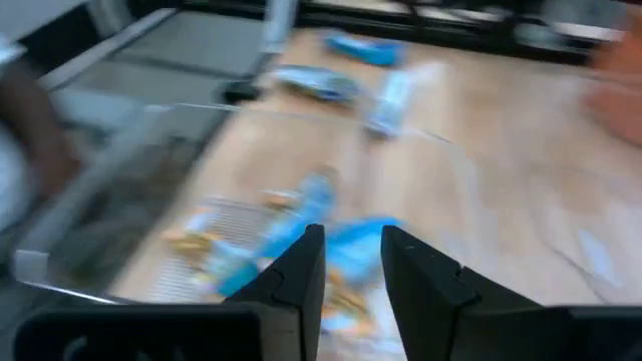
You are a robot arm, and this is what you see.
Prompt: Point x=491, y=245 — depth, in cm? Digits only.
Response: 29.5

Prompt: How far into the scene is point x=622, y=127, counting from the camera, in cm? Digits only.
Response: 39.3

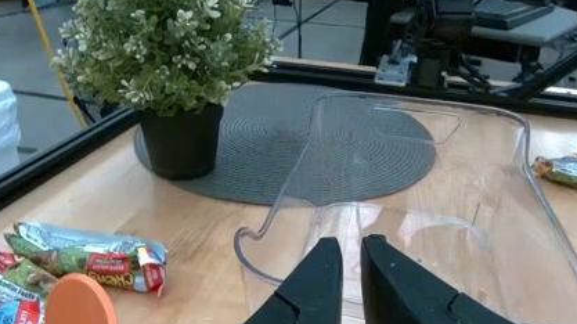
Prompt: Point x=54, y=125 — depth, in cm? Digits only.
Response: 272.6

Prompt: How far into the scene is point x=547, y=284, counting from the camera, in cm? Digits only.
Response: 34.0

